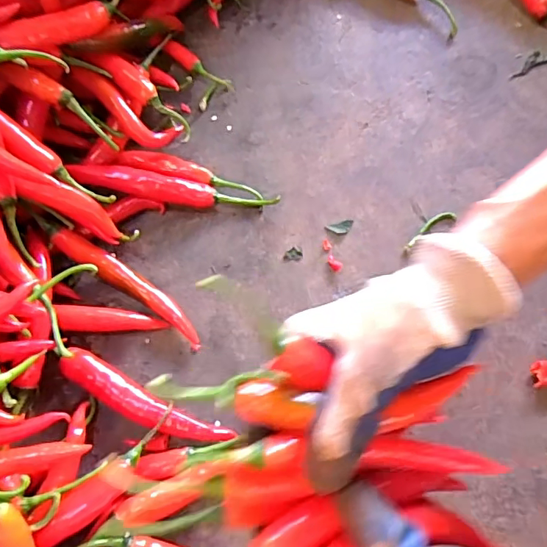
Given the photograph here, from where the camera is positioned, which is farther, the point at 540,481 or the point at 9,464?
the point at 540,481

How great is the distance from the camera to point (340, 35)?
45.8 cm

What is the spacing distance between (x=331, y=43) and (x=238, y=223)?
197 millimetres

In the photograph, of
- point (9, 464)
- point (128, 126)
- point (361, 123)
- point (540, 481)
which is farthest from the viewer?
point (361, 123)

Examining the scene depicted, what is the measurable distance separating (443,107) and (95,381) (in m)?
0.361

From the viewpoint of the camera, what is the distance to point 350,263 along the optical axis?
394mm

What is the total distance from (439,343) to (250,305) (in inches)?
7.29

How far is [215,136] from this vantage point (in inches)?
16.67

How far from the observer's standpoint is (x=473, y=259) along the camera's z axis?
22.7 cm

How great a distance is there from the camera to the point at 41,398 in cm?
35.8

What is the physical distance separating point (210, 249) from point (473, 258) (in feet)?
0.717

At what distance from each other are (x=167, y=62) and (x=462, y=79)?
262 millimetres

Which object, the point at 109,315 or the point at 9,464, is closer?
the point at 9,464

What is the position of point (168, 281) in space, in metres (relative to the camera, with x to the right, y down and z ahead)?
(-0.081, 0.007, 0.386)

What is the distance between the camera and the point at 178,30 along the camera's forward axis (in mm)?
445

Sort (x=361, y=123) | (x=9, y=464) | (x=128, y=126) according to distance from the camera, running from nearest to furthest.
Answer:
(x=9, y=464), (x=128, y=126), (x=361, y=123)

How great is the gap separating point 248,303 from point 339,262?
0.259 feet

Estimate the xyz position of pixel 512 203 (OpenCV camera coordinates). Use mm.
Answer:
(116, -34, 240)

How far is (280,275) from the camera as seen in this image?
390 millimetres

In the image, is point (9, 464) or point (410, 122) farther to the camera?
point (410, 122)

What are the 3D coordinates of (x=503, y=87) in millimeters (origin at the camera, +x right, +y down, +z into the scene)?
(203, -164, 439)

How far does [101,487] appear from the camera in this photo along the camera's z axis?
1.014ft

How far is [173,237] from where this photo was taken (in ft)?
1.308
